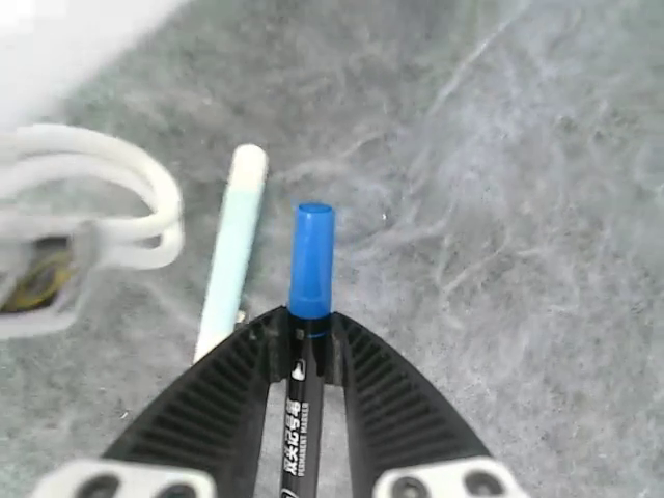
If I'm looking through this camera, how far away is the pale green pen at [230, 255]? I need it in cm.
About 16.7 cm.
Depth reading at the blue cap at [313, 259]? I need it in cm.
About 11.8 cm.
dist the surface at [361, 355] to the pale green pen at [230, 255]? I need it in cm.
About 7.5 cm.
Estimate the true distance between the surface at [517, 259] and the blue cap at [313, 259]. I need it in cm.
About 9.3 cm.
